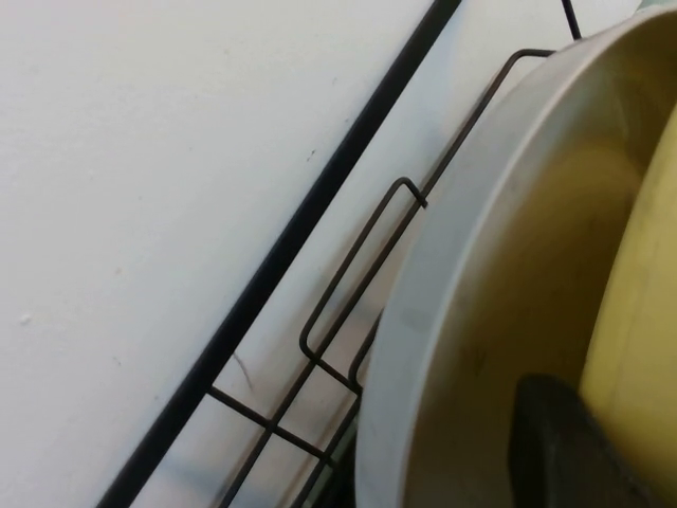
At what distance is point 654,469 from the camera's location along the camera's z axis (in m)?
0.099

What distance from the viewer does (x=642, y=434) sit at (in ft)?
0.331

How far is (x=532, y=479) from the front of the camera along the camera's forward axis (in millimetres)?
100

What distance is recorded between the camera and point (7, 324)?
20.8 cm

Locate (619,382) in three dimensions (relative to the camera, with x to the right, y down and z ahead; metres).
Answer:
(0.043, 0.019, 0.100)

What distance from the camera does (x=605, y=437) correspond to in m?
0.091

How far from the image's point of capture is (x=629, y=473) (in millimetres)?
83

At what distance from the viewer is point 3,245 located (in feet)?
0.656

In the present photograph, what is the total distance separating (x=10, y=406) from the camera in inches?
8.60

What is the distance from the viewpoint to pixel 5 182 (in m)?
0.194
